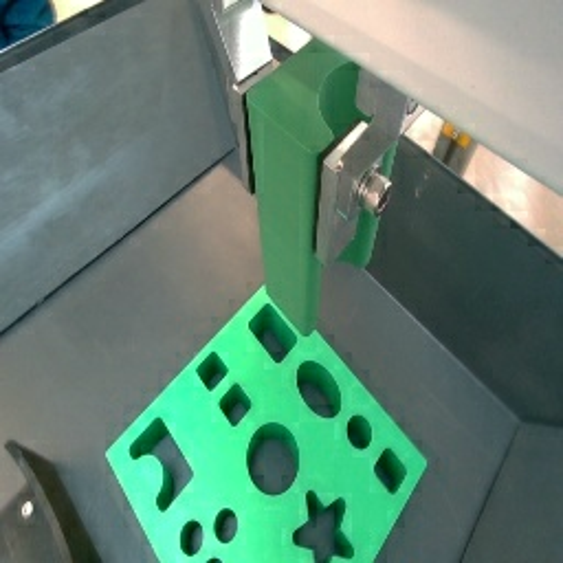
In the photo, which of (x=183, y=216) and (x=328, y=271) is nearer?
(x=328, y=271)

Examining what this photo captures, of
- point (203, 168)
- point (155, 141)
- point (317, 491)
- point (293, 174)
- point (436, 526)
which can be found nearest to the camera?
point (293, 174)

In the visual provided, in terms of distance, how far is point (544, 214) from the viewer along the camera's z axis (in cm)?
54.3

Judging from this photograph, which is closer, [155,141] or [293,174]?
[293,174]

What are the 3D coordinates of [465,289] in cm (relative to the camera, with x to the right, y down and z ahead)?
(22.1, 0.7, 39.6)

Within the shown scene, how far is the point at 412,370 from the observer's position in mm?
435

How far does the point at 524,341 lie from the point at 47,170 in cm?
59.7

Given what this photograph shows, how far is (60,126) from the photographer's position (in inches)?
17.70

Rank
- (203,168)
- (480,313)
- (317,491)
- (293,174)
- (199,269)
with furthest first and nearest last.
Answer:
(203,168)
(199,269)
(480,313)
(317,491)
(293,174)

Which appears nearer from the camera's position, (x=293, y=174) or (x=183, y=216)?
(x=293, y=174)

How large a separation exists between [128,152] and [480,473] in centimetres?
55.5

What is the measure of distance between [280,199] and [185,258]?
1.263 feet

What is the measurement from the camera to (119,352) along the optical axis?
43.4cm

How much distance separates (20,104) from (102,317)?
22.1cm

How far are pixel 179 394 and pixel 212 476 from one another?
2.89 inches

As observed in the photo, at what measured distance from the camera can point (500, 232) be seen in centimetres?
34.2

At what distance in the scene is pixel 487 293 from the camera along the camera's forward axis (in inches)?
14.92

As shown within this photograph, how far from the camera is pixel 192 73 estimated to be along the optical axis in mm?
544

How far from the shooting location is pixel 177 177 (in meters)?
0.543

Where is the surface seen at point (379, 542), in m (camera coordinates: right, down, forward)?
(0.096, 0.181, 0.314)

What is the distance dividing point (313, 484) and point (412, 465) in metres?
0.102

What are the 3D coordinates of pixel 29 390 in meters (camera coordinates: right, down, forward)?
(-0.296, 0.099, 0.410)

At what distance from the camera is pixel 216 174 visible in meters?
0.566
